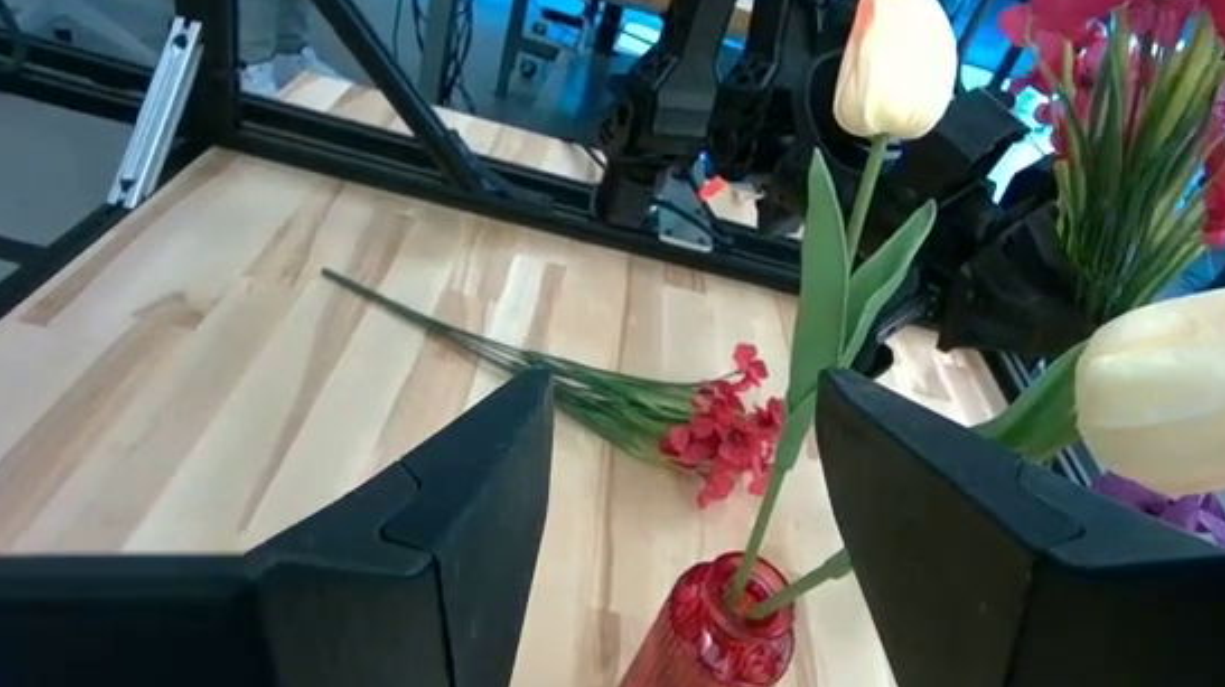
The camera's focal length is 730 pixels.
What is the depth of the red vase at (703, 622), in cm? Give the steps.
Real size ≈ 5.2 cm
Edges: (655, 622), (793, 622)
Apparent size = 793 − 655 = 138 px
Depth = focal length × real size ÷ apparent size = 730 × 5.2 ÷ 138 = 27.5 cm
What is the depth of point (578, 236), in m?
0.656
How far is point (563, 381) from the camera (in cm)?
50.4
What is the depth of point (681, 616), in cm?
27.2
